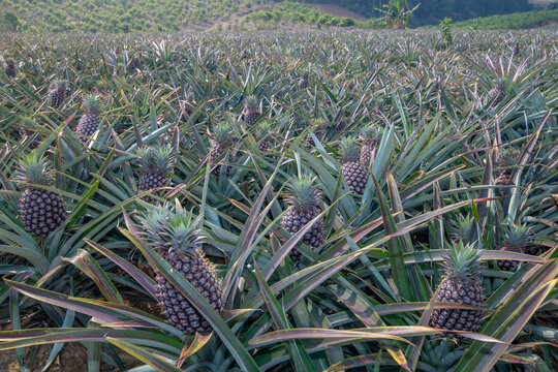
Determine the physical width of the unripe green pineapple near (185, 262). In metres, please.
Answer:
0.110 m
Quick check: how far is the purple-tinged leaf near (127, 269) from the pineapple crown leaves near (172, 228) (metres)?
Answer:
0.181 m
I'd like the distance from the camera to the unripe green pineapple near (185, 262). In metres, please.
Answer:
0.789 m
